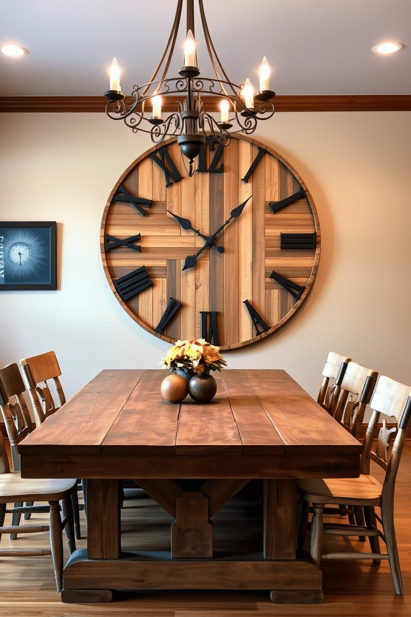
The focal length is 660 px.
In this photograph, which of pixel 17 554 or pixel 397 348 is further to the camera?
pixel 397 348

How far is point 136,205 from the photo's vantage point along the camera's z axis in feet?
16.2

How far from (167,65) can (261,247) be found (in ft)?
8.20

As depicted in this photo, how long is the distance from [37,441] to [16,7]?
2.37 metres

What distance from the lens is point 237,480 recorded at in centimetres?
239

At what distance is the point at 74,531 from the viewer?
2.83 meters

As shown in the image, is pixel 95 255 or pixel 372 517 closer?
pixel 372 517

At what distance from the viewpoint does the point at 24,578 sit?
263 centimetres

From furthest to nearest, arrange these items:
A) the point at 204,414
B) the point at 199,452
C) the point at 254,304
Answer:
the point at 254,304
the point at 204,414
the point at 199,452

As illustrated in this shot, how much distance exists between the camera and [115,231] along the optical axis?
4.93m

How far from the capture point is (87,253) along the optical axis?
497 cm

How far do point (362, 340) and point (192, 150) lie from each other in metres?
2.89

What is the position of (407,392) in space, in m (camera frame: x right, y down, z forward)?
(0.75, 0.31, 2.49)

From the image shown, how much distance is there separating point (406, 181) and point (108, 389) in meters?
2.96

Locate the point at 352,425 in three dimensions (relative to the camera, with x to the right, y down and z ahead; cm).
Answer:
(64, 51, 288)

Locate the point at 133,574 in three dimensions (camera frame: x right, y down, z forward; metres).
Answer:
(-0.26, 0.97, 2.39)

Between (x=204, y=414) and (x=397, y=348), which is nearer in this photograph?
(x=204, y=414)

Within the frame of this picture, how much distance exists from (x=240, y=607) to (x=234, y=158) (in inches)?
133

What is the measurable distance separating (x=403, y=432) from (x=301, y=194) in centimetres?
280

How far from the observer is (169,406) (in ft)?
9.25

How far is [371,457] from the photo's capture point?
2.75 m

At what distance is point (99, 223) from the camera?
16.3ft

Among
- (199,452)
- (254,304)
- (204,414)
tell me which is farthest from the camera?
(254,304)
